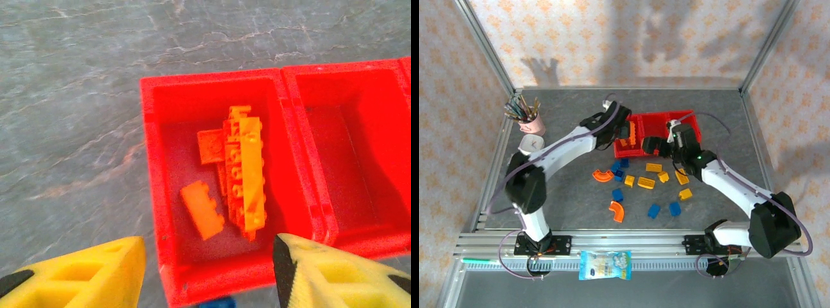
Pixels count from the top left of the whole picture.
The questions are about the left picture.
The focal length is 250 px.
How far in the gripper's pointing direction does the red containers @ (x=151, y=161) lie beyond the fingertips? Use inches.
3.6

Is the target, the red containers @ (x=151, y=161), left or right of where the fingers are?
left

